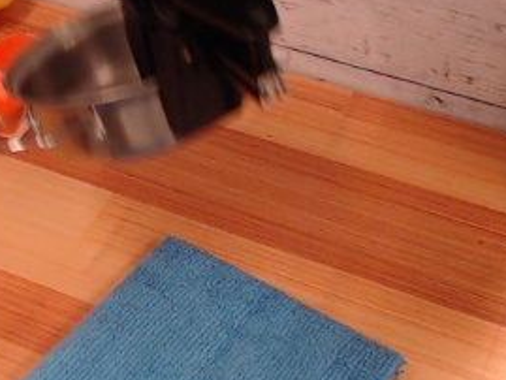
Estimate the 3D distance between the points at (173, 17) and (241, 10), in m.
0.043
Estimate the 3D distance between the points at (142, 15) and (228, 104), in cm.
4.7
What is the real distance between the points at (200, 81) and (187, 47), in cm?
1.7
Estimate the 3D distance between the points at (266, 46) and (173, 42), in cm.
3.6
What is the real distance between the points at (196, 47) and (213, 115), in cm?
4.3
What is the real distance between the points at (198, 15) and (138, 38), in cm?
3.7
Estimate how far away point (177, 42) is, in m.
0.369
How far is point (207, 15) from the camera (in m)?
0.352
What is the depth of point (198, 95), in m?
0.388
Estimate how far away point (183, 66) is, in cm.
37.7
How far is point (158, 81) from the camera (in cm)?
41.3
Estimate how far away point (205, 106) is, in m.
0.405
